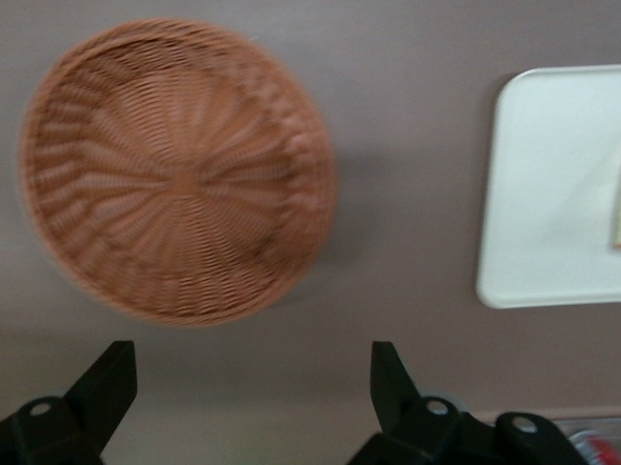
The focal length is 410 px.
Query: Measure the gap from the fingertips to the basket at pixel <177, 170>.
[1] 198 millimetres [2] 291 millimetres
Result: 2
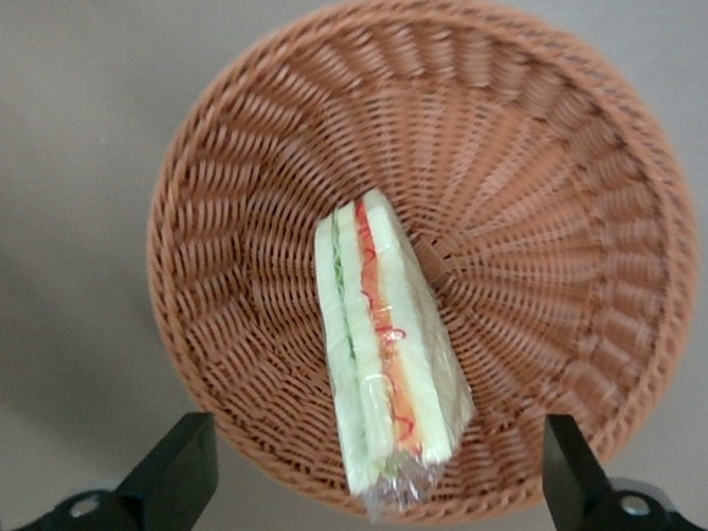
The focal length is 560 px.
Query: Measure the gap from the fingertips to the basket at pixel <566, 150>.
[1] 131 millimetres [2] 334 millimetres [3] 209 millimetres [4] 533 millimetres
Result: 3
